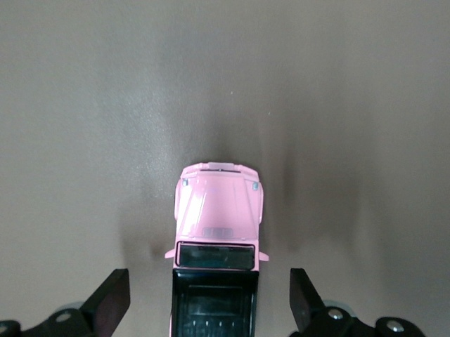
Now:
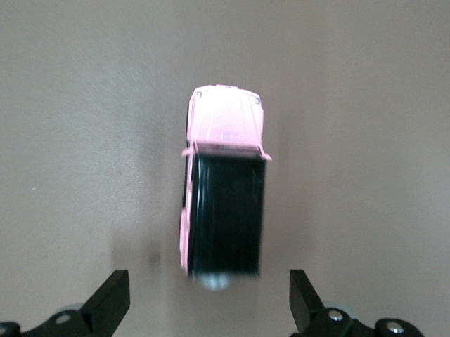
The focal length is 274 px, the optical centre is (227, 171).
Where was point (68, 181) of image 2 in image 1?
out of view
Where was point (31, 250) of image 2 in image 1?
out of view
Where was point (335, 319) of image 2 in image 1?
on the gripper
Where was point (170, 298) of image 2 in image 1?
out of view
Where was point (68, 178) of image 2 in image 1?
out of view
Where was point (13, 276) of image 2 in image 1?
out of view
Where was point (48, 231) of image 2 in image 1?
out of view
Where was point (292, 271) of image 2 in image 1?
on the gripper
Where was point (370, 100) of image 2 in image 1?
out of view
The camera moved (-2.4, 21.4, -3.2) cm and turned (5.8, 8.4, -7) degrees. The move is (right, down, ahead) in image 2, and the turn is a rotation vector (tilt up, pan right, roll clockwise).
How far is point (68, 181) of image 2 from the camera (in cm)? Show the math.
Same point in image 1: out of view, so can't triangulate
Depth by eye ≈ 18.8 cm
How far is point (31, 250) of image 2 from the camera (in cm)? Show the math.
Same point in image 1: out of view, so can't triangulate
Depth by eye ≈ 18.5 cm
